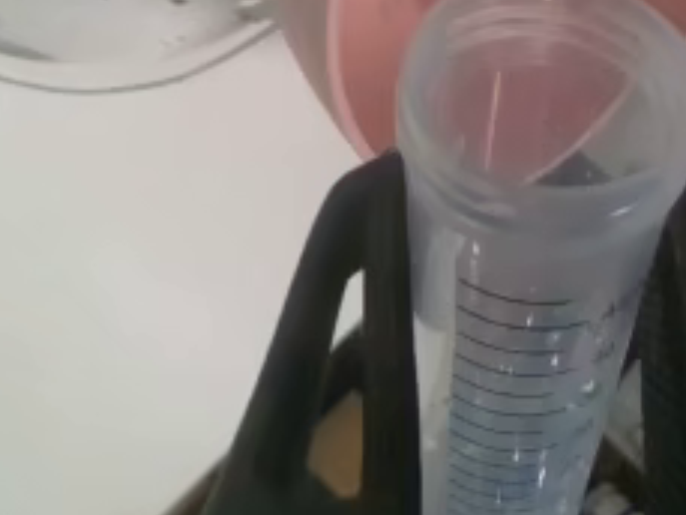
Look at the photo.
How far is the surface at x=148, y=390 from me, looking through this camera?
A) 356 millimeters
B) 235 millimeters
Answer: A
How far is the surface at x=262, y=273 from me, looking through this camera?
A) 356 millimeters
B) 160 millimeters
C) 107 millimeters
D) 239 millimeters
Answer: A
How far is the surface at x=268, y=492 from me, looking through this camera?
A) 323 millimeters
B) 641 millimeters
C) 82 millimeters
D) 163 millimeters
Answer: C
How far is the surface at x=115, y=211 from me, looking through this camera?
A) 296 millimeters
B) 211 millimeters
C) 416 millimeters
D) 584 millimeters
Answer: A
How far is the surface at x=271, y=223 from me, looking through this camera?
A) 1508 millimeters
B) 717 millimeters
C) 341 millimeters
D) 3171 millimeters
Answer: C
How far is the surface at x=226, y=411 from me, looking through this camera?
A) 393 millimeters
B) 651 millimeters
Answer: A
